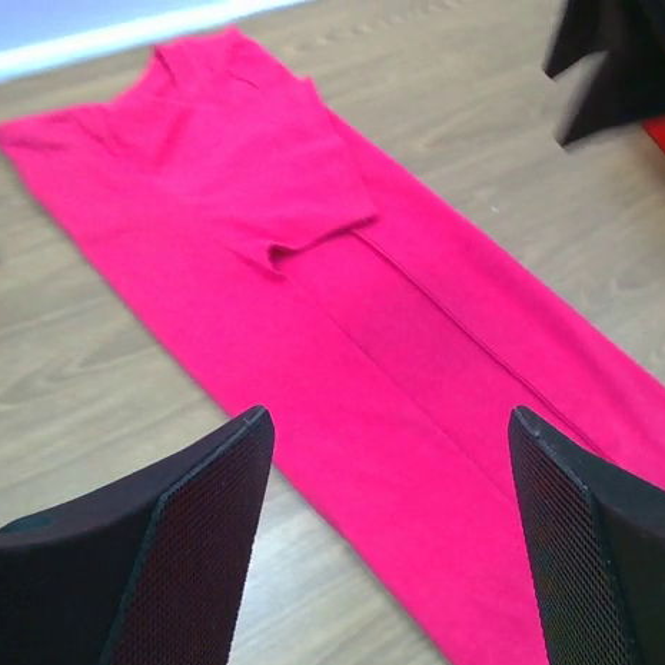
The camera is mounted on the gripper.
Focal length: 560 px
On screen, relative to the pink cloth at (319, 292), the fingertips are lower.
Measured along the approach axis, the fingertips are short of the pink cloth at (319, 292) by 243 mm.
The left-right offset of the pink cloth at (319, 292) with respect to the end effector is 67 mm left.
